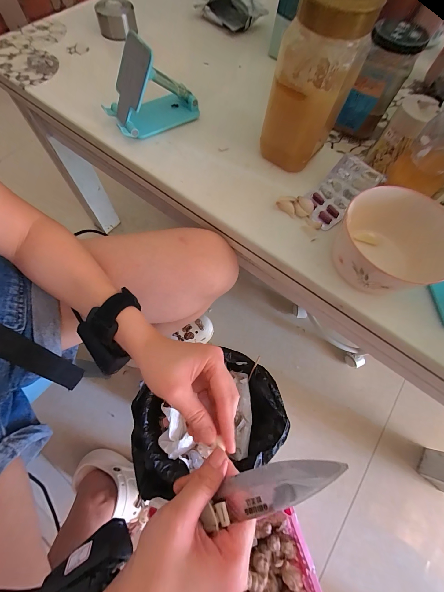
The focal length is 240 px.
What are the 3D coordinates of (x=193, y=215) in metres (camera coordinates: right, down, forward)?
(-0.039, -0.111, 0.334)

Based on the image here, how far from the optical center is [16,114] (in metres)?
1.115

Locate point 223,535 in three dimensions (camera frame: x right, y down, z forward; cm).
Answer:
(0.1, 17.0, 17.6)

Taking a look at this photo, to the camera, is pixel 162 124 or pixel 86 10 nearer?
pixel 162 124

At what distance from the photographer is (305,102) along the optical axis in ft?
0.881

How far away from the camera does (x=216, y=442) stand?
209mm

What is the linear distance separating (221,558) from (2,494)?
0.284 metres

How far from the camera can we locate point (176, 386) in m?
0.210

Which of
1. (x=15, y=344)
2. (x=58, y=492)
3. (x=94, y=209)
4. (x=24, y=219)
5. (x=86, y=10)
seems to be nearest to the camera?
(x=24, y=219)

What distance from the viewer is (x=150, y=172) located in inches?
12.86

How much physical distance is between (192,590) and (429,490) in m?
0.782

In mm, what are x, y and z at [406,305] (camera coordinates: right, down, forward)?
(201, 11, 271)

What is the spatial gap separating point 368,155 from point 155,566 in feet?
1.662

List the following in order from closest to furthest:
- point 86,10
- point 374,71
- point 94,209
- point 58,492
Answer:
point 374,71 < point 86,10 < point 58,492 < point 94,209

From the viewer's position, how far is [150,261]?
292 millimetres

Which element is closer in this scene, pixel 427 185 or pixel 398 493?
pixel 427 185

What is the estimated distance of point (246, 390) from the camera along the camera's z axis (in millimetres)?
449

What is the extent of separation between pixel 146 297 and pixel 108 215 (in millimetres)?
585

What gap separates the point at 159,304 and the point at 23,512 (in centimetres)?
28.5

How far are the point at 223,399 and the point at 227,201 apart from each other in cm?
24.0

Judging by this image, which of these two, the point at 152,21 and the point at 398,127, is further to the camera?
the point at 152,21

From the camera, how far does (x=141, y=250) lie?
302 millimetres

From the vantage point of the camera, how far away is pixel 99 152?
37.0 cm
